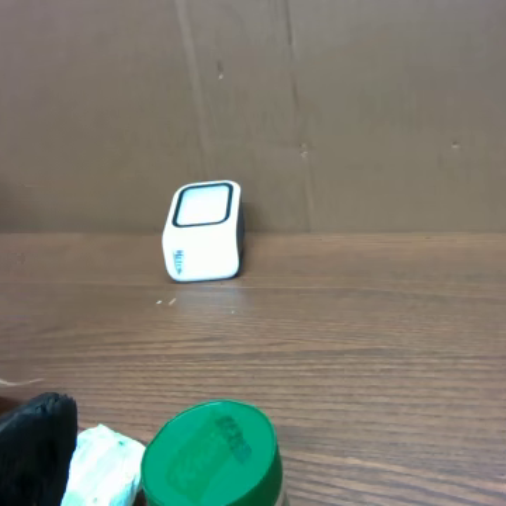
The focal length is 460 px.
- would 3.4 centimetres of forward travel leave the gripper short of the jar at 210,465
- yes
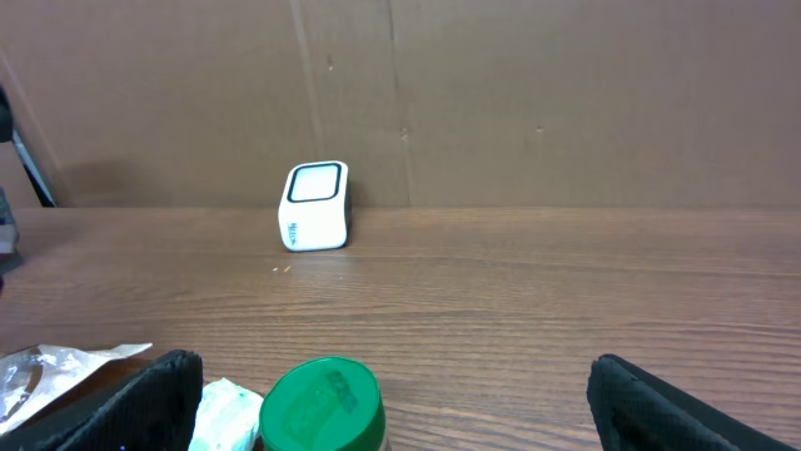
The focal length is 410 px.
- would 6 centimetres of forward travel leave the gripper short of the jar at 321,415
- yes
